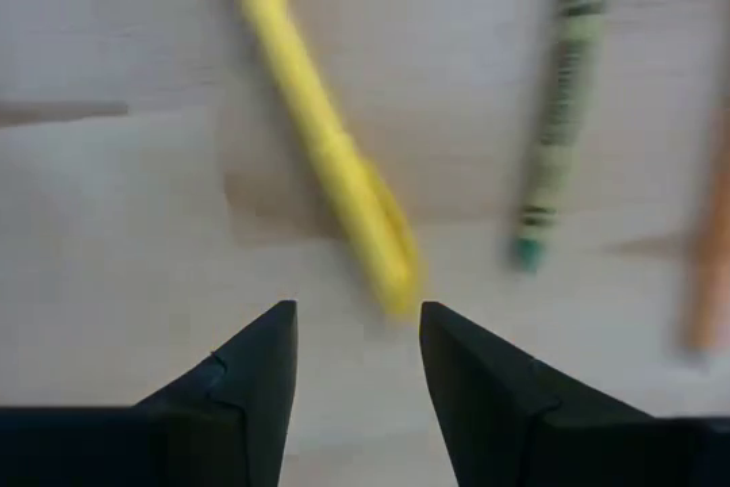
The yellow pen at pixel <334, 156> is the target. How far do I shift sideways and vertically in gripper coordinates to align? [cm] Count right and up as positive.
-0.7, 3.7
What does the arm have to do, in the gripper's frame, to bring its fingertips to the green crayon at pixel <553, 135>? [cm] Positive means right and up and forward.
6.2, 4.1, 4.5
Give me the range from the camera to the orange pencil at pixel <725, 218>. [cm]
15.8
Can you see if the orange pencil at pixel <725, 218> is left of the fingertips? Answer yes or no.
no
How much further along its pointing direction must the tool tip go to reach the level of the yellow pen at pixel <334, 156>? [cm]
2.8
